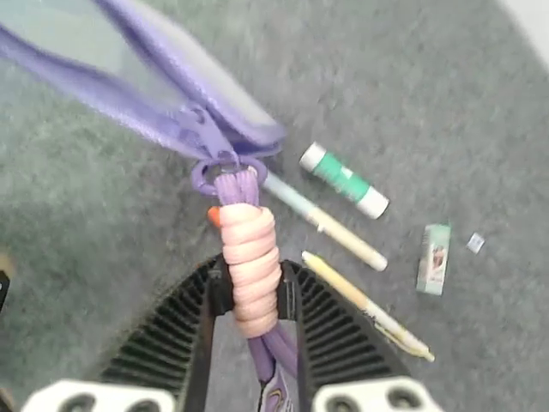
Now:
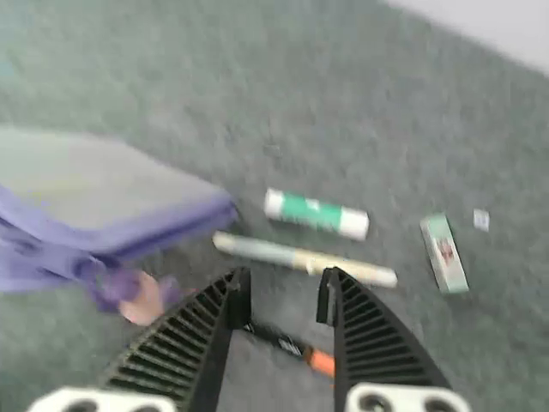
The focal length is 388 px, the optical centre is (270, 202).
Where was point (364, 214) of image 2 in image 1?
[386, 200]
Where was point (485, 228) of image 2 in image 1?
[475, 251]
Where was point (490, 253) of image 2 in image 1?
[469, 272]
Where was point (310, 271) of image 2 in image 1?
[319, 230]
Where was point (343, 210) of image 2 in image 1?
[369, 190]
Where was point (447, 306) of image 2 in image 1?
[416, 301]
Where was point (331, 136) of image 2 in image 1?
[386, 113]
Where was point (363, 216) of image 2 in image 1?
[384, 202]
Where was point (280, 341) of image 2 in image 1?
hidden
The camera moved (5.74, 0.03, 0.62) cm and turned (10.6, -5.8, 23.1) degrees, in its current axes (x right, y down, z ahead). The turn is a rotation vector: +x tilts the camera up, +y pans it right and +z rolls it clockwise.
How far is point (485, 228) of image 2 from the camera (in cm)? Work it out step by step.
Match in image 1: (475, 251)
Lens distortion: small
With the camera's turn undone = (475, 251) rotated by (-10.6, 5.8, -23.1) degrees = (551, 228)
Parallax in x = 551 - 485 = 66 px
Pixels from centre = 551 - 270 = 281 px
Depth = (focal length * move right - pixels from centre * move ahead) / parallax = (388 * 5.74 - 281 * 0.62) / 66 = (2227.12 - 174.22) / 66 = 2052.9 / 66 = 31.1 cm
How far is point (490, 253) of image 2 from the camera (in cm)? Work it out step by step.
Match in image 1: (469, 272)
Lens distortion: small
With the camera's turn undone = (469, 272) rotated by (-10.6, 5.8, -23.1) degrees = (556, 252)
Parallax in x = 556 - 490 = 66 px
Pixels from centre = 556 - 270 = 286 px
Depth = (focal length * move right - pixels from centre * move ahead) / parallax = (388 * 5.74 - 286 * 0.62) / 66 = (2227.12 - 177.32) / 66 = 2049.8 / 66 = 31.1 cm
